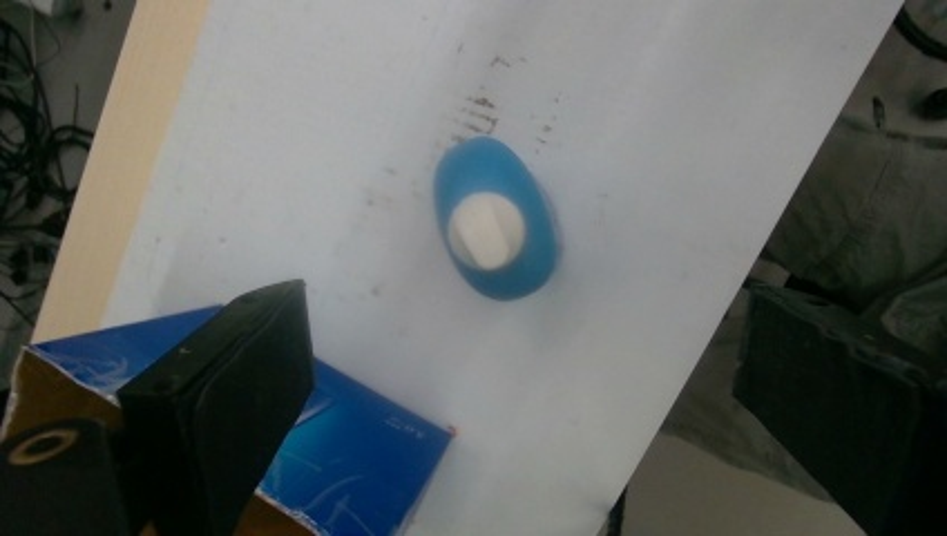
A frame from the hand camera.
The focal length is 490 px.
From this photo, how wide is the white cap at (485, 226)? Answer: 3.1cm
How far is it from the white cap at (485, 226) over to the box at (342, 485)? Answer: 19.8cm
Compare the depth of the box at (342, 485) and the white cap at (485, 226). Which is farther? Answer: the box
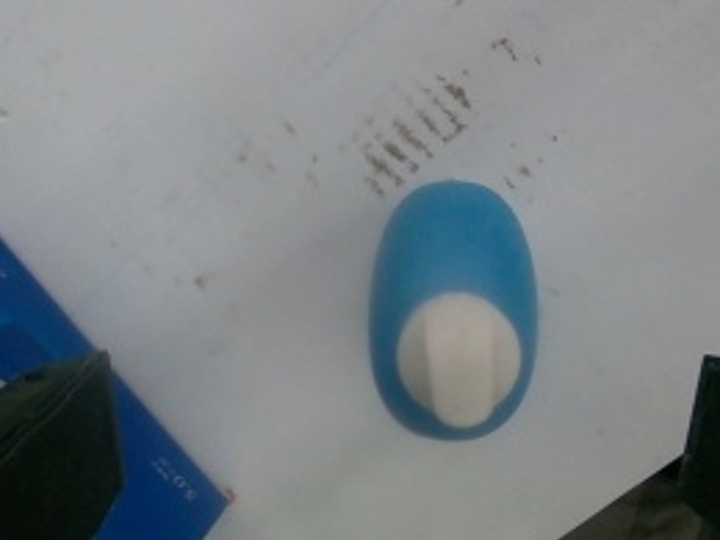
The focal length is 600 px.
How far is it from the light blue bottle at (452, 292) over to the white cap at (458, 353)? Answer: 1.8cm
